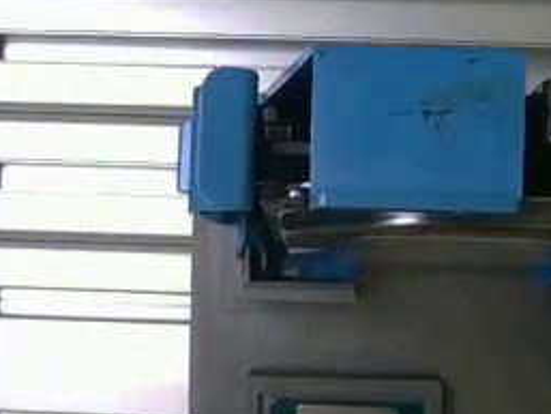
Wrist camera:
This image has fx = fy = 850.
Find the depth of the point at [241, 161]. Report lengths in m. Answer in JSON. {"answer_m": 0.100}
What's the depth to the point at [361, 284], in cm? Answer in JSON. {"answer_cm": 25.5}
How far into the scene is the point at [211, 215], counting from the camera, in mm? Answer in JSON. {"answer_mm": 112}
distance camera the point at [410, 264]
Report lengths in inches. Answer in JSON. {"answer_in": 10.0}
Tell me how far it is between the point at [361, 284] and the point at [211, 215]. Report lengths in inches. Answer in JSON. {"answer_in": 5.8}
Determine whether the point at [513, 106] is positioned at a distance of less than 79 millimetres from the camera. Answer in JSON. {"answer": false}
